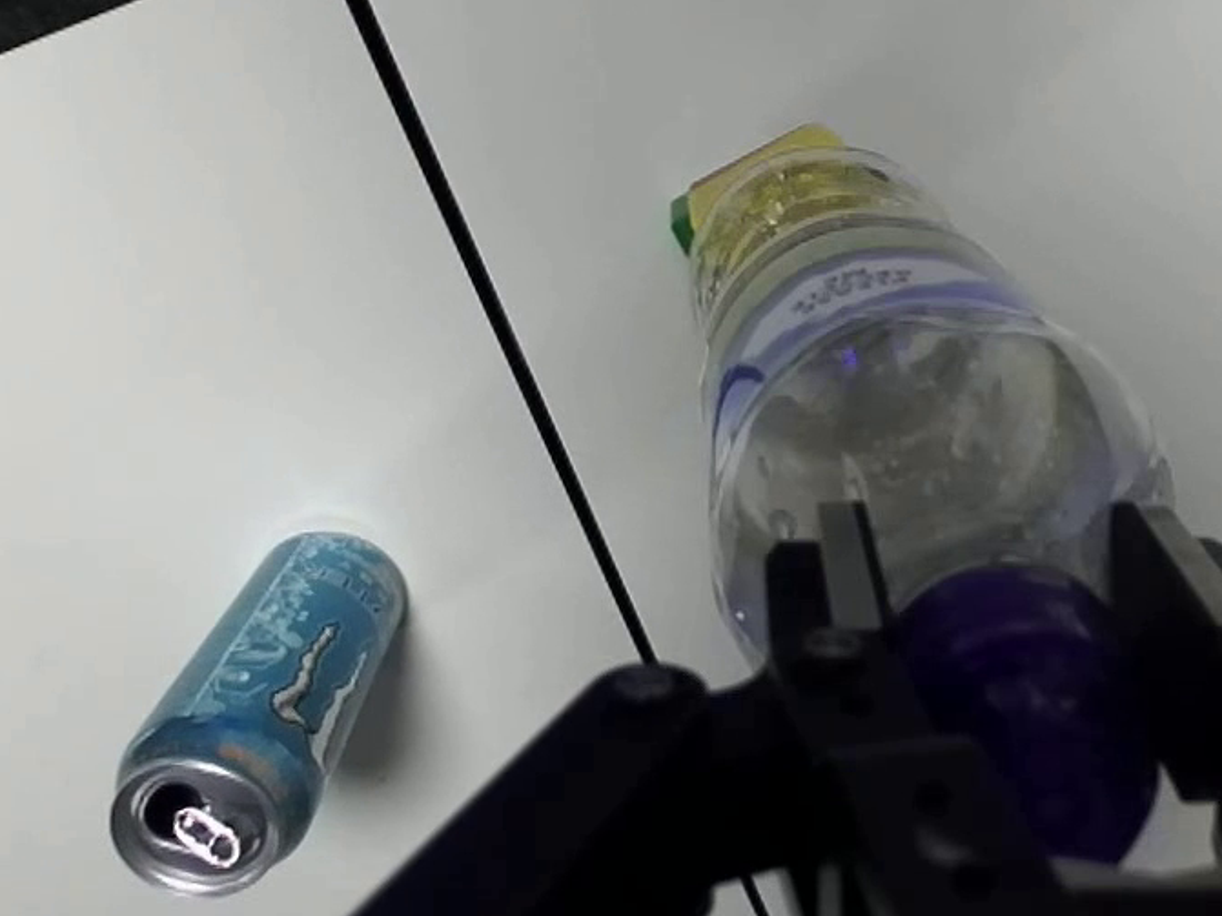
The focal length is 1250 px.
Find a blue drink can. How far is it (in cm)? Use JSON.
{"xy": [230, 758], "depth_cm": 40.1}
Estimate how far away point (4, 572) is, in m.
0.55
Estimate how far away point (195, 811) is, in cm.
40.5
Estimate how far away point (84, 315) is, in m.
0.51
